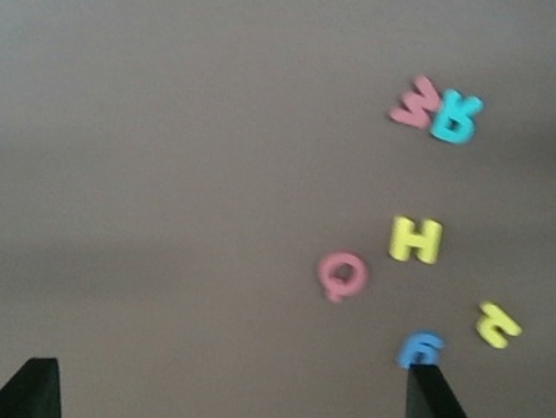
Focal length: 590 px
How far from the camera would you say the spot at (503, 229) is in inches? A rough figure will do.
17 inches
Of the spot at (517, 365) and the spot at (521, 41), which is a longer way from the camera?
the spot at (517, 365)
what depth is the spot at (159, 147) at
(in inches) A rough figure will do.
16 inches
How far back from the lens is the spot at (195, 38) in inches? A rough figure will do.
16 inches
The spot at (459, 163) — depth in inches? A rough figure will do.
17 inches
